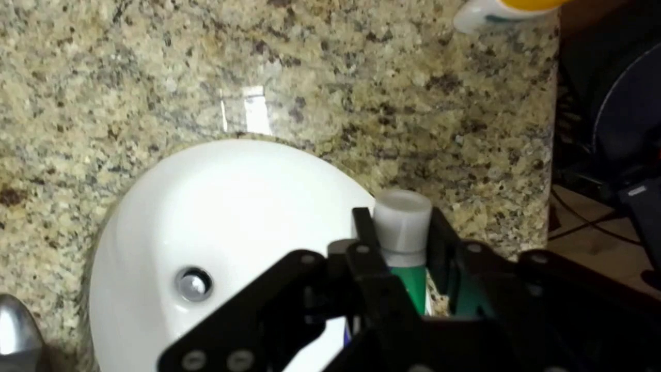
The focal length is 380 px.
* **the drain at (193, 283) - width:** 3.4 centimeters
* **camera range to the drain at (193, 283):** 34.4 centimeters
